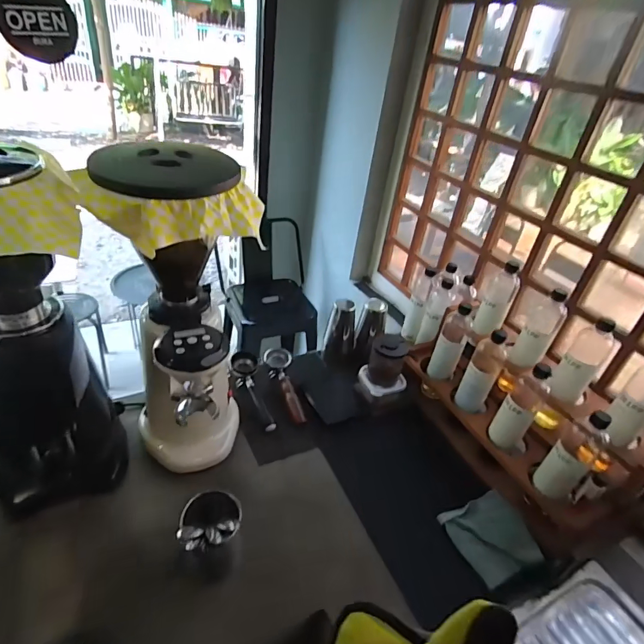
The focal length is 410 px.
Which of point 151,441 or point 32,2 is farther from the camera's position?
point 32,2

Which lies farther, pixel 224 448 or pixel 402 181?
pixel 402 181

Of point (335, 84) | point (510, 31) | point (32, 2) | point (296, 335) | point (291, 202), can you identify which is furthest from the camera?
point (296, 335)

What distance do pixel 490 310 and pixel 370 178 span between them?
664 mm

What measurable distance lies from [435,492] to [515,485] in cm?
18.9

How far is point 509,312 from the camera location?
106.2cm

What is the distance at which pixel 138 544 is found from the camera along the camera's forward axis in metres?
0.719

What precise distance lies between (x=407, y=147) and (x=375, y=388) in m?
0.803

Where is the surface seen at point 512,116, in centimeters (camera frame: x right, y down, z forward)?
(46.3, -49.9, 100.6)

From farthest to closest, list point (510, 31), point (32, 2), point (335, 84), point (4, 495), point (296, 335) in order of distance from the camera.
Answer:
point (296, 335)
point (335, 84)
point (32, 2)
point (510, 31)
point (4, 495)

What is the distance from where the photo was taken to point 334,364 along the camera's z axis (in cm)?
120.6

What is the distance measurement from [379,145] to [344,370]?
76.1cm

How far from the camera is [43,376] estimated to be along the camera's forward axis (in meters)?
0.693

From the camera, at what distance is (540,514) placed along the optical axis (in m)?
0.813

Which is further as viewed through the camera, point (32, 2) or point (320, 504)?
point (32, 2)

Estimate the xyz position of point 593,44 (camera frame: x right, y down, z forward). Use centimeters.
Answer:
(55.0, -56.1, 84.0)

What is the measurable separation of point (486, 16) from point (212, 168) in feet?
2.921

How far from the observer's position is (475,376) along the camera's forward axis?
93.6cm

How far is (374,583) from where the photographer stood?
73.2 centimetres

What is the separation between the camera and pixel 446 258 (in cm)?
124.8

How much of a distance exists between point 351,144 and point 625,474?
4.101ft

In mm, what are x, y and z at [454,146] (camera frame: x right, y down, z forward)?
(375, -498, 1176)

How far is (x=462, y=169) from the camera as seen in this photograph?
1168 mm
